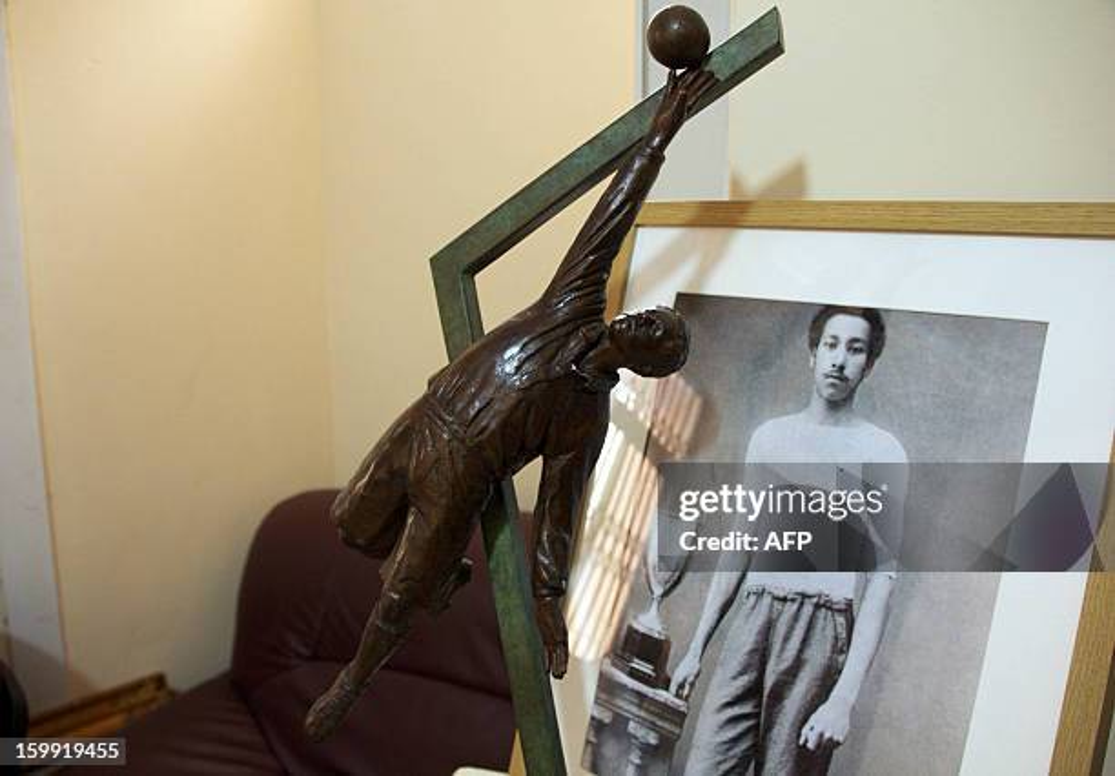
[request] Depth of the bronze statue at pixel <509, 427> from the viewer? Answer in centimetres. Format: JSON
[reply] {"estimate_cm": 77.9}
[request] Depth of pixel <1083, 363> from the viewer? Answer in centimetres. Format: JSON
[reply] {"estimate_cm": 77.8}
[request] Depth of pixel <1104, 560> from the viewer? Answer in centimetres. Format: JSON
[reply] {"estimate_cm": 75.6}
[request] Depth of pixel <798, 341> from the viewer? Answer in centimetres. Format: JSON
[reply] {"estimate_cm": 88.4}
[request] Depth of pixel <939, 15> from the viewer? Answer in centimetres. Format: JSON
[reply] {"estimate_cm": 91.8}
